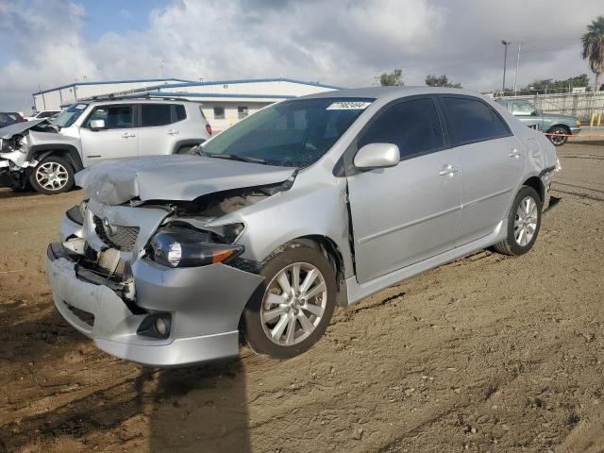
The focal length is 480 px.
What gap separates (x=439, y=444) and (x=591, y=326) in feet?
6.21

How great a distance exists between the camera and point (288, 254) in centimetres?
294

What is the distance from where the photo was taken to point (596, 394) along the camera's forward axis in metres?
2.70

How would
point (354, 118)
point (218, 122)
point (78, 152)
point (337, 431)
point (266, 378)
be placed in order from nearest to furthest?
point (337, 431) < point (266, 378) < point (354, 118) < point (78, 152) < point (218, 122)

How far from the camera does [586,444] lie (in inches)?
92.0

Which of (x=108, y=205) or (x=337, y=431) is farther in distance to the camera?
(x=108, y=205)

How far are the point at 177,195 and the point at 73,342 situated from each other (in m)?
1.56

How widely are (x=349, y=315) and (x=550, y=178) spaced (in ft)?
9.95

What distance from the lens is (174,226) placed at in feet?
9.23

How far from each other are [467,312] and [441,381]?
42.3 inches

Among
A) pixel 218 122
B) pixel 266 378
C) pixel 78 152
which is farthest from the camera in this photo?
pixel 218 122

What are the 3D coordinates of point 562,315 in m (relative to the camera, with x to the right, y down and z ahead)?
(2.03, 0.69, 3.71)

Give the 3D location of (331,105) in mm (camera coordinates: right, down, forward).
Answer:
(246, -1003, 3945)

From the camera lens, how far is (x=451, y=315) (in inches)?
149

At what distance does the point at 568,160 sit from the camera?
13.2 metres

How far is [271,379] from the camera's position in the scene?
2.95 metres

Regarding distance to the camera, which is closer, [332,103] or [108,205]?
[108,205]

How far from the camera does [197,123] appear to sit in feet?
34.2

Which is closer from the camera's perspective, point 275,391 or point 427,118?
point 275,391

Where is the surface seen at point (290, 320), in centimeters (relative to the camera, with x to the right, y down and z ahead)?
(-8, 61, 308)

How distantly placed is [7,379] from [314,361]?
192 cm

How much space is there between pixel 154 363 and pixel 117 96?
9.81 meters

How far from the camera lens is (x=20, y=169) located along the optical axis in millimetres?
8922
